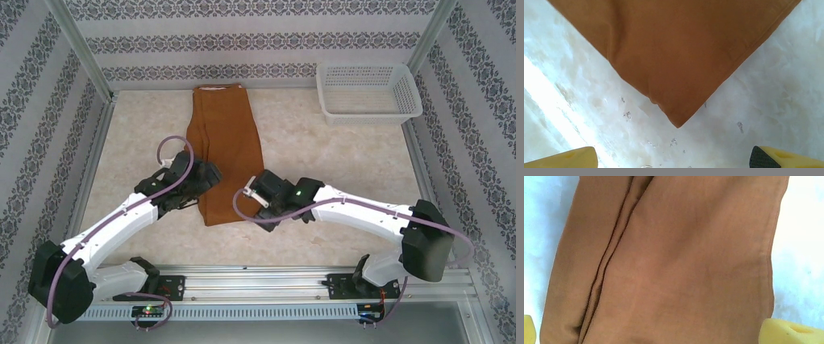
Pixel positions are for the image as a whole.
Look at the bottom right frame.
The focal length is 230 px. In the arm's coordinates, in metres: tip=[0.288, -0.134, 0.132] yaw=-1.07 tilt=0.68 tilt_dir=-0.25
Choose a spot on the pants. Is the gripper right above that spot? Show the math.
Pants: at (684, 249)
Going straight down, the gripper lands at: (589, 292)
Gap right in the image ≈ 0.103 m
Gap up in the image ≈ 0.034 m
Image right, in the arm's axes = (cos(yaw), sin(yaw)) = (cos(-1.07), sin(-1.07)) = (0.480, -0.877)
Image up, in the arm's axes = (-sin(yaw), cos(yaw)) = (0.877, 0.480)
Move = gap right × image right + gap up × image up = 0.103 × (0.480, -0.877) + 0.034 × (0.877, 0.480) = (0.079, -0.074) m
Goal = tip + move = (0.288, -0.134) + (0.079, -0.074) = (0.367, -0.208) m
Length of the move = √(0.079² + (-0.074)²) = 0.108 m
Lined up (within 0.02 m)? 0.108 ≥ 0.02, so no
